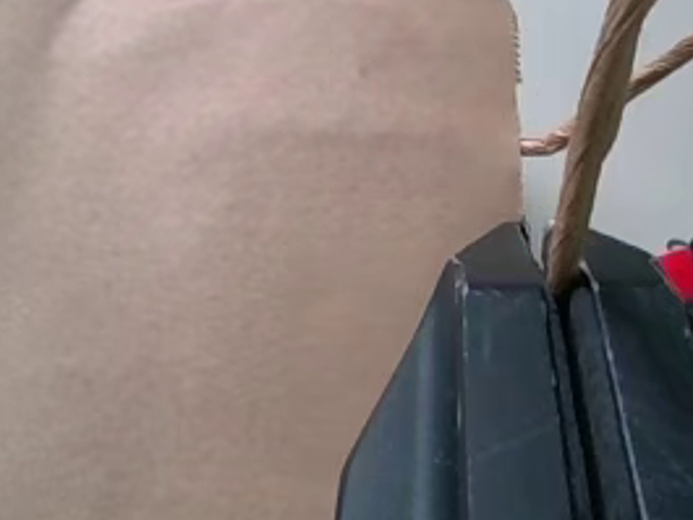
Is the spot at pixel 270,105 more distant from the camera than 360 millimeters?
No

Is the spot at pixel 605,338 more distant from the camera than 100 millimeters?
No

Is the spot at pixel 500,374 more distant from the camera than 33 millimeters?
Yes

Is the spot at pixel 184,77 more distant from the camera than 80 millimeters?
Yes

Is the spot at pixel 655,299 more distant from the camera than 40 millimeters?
Yes

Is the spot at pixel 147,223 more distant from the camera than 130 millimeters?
Yes

